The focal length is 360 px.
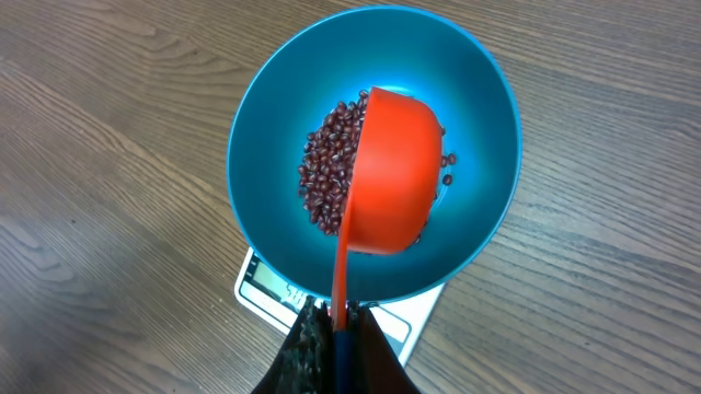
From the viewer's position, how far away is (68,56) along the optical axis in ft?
1.441

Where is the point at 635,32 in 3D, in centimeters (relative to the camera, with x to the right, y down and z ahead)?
(20.5, -11.6, 25.1)

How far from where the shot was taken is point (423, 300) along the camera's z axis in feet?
0.818

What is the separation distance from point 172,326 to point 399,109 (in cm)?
32.7

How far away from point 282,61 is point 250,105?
34 mm

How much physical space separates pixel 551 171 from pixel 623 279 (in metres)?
0.085

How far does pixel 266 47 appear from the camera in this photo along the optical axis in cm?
34.8

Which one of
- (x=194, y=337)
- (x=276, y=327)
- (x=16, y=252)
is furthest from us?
(x=16, y=252)

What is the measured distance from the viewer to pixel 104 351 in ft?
1.184

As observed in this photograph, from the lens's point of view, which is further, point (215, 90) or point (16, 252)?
point (16, 252)

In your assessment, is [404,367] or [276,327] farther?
[276,327]

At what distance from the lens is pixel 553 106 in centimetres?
26.1

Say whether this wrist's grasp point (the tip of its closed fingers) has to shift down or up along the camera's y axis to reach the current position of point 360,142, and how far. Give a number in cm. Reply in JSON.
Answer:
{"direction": "up", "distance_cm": 5.1}

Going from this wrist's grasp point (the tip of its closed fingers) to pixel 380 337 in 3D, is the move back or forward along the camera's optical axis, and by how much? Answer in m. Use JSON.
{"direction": "back", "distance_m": 0.021}

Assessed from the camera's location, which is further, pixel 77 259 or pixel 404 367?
pixel 77 259

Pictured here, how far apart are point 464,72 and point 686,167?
0.543 feet

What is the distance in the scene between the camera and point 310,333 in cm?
7.2

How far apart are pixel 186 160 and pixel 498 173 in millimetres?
297

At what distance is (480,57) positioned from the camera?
0.181 metres

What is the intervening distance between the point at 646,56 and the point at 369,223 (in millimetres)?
265

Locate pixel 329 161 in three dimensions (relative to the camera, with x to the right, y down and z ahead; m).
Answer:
(-0.013, -0.025, 0.258)

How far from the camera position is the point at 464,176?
9.08 inches

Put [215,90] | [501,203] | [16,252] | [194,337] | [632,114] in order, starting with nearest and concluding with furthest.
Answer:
[501,203] < [632,114] < [194,337] < [215,90] < [16,252]

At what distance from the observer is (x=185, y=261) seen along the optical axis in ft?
1.126

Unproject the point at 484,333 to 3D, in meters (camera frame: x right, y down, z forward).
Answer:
(0.099, 0.099, 0.255)

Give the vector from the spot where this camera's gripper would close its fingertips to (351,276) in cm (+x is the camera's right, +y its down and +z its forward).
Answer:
(0.2, 1.6, 12.7)

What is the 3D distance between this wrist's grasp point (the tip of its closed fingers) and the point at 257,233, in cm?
13.3
